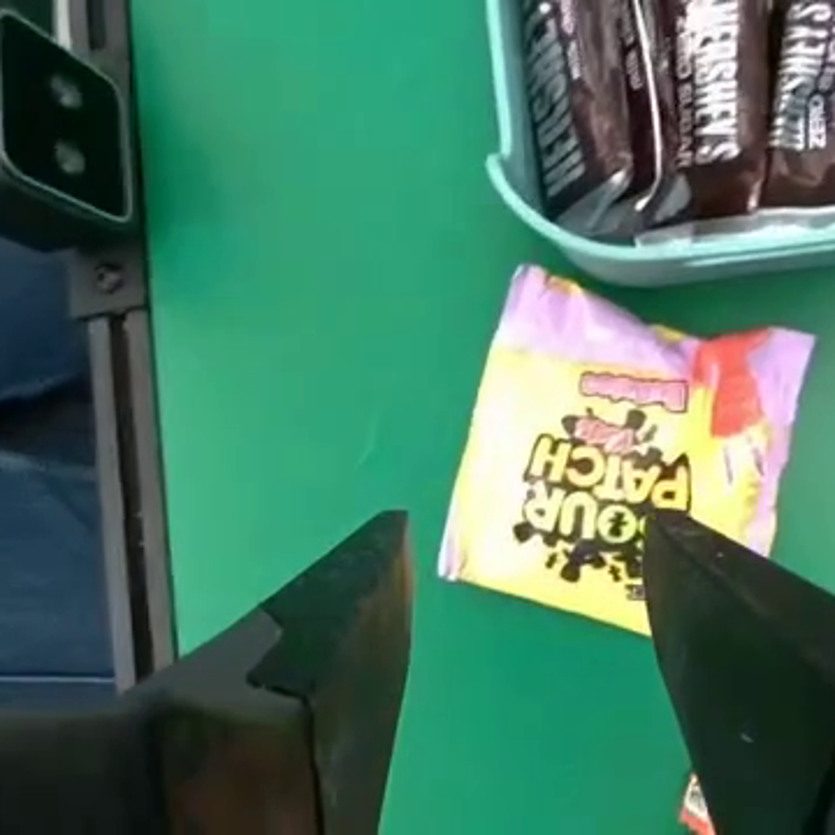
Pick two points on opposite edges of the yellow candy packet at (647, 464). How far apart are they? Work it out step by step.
Actual size: about 7.4 cm
Endpoints: (471, 420), (775, 497)
Size in the image = sqrt((775 - 471)^2 + (497 - 420)^2) = 314 px
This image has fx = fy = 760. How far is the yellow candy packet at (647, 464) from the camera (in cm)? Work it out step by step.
Depth = focal length * actual size / size in the image = 760 * 7.4 / 314 = 17.9 cm
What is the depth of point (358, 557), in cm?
8.4
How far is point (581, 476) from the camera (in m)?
0.180
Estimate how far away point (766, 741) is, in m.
0.069
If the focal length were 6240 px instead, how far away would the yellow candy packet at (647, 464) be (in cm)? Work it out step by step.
Depth = focal length * actual size / size in the image = 6240 * 7.4 / 314 = 147.1 cm
